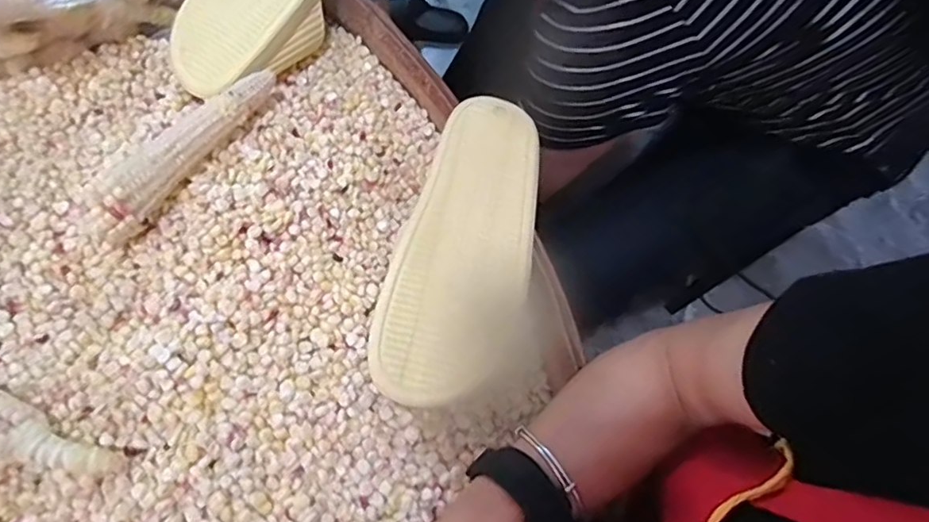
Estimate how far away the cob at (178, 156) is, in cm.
42.7
